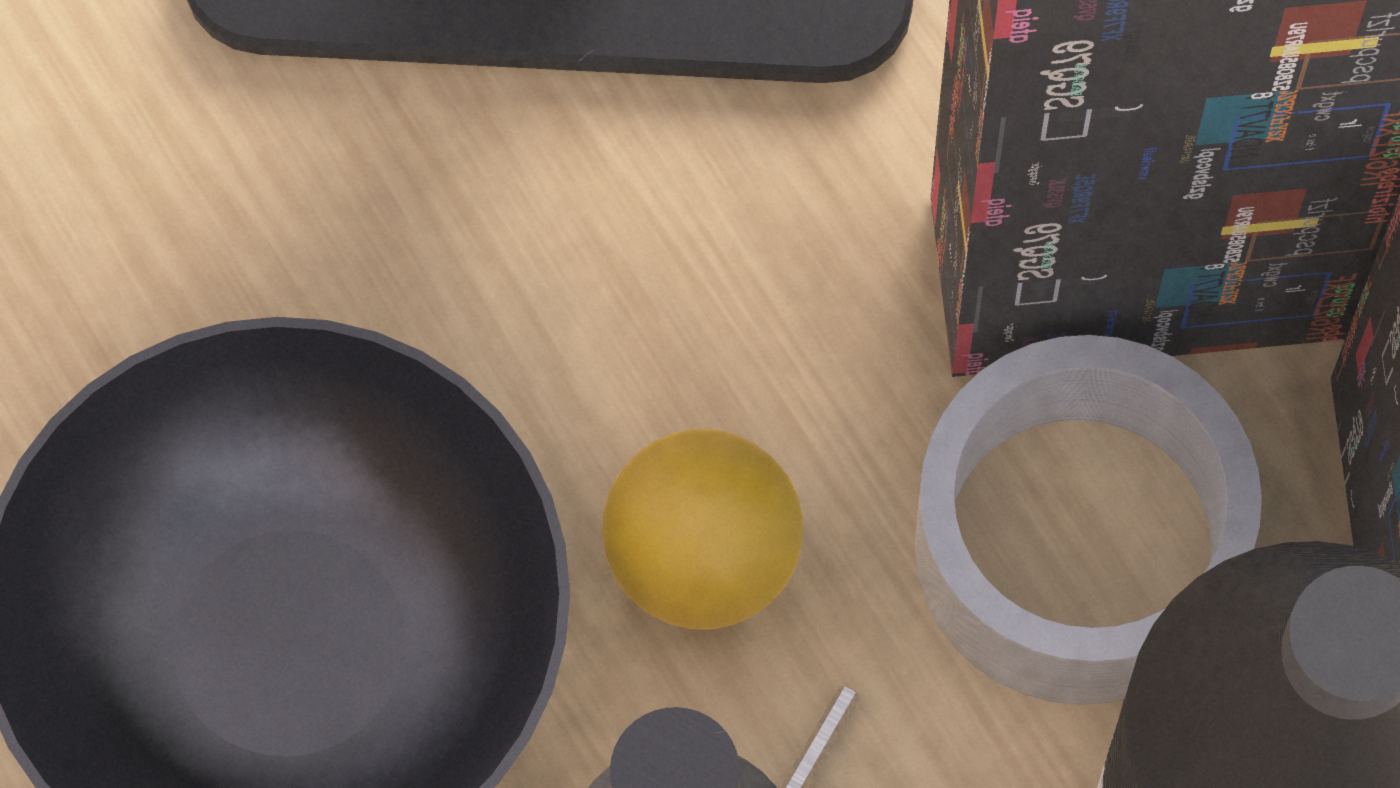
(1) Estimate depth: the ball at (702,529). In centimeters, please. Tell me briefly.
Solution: Around 122 centimeters.
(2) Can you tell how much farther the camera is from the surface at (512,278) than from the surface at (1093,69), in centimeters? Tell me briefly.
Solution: Depth difference is 23 centimeters.
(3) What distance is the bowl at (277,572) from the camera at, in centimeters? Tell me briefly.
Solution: 127 centimeters.
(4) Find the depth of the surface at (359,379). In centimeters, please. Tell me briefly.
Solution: Roughly 126 centimeters.
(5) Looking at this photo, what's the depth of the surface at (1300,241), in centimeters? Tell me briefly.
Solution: About 121 centimeters from the camera.
